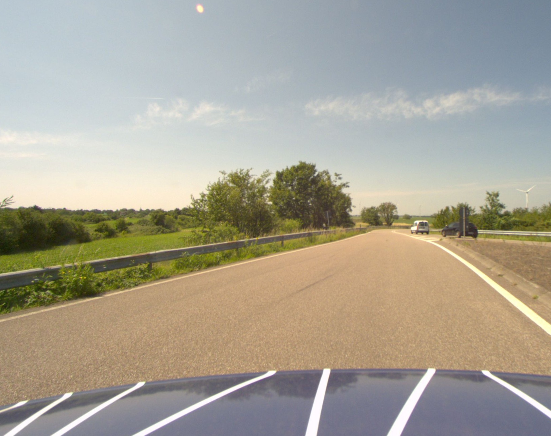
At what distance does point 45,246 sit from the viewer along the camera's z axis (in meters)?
63.3

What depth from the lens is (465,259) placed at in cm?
985

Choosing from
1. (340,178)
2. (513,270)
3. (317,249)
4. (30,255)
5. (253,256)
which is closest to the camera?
(513,270)

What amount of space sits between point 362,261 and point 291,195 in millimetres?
21758

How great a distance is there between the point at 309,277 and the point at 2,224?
207 ft

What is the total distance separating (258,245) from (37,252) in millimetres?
53919

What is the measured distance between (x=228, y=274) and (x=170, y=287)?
1.78 m

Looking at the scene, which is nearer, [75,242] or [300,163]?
[300,163]

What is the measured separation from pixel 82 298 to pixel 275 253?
28.0 feet

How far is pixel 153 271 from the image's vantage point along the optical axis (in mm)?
9699

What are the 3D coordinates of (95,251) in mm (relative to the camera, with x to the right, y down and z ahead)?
(-27334, 5194, 54283)

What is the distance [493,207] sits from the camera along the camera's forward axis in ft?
110

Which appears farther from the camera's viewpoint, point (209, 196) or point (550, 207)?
point (550, 207)

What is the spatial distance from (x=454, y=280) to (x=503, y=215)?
33578mm

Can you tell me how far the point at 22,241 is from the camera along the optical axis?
5856cm

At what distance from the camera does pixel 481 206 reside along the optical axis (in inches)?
1346

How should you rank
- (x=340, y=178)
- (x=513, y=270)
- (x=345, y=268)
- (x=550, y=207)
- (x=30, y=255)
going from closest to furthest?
(x=513, y=270) → (x=345, y=268) → (x=340, y=178) → (x=30, y=255) → (x=550, y=207)

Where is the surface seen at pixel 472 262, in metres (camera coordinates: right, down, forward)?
(6.46, 1.45, 9.15)

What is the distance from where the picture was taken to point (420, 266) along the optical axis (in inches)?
357

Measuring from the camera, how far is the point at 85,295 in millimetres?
7125

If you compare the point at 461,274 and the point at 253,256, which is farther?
the point at 253,256

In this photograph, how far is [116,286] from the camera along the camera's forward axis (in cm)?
799

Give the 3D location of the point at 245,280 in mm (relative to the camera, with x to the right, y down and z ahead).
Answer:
(-683, 1627, 8408)
